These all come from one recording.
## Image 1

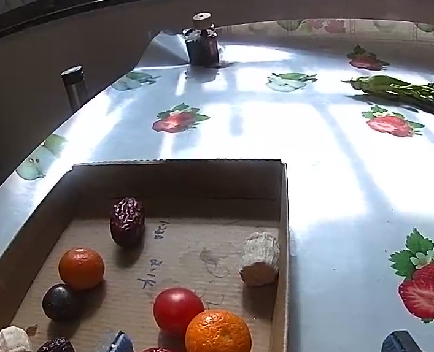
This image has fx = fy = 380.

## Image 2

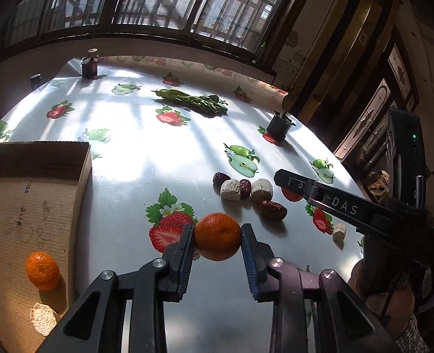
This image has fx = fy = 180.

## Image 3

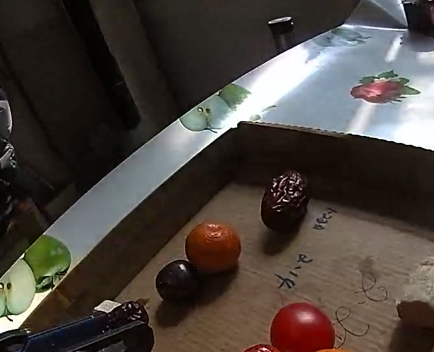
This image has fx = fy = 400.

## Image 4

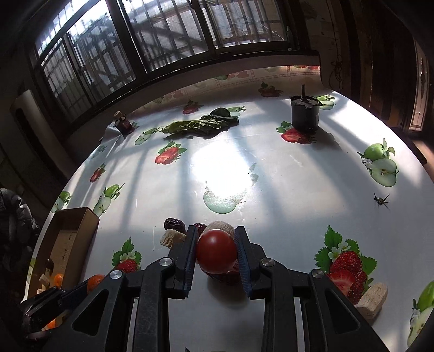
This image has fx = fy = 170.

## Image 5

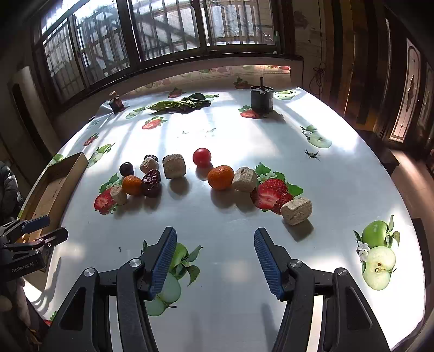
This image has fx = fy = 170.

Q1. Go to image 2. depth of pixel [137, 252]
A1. 0.155 metres

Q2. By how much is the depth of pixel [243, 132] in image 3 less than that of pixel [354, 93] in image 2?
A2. 0.749 metres

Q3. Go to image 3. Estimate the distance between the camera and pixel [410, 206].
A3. 0.233 metres

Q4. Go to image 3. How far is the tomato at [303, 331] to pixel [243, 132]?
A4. 0.195 metres

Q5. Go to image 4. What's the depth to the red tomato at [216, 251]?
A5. 0.103 metres

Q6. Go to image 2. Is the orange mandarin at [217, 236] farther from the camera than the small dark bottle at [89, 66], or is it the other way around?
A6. the small dark bottle

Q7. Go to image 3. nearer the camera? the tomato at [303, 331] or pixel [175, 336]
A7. the tomato at [303, 331]

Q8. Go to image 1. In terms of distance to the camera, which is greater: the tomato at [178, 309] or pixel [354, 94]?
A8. pixel [354, 94]

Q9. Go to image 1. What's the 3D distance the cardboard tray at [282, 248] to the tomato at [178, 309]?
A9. 0.076 metres

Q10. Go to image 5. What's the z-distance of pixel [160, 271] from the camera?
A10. 0.076 metres

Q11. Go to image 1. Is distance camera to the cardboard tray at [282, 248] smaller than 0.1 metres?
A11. no

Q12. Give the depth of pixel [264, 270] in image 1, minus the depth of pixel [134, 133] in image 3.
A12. -1.766 metres

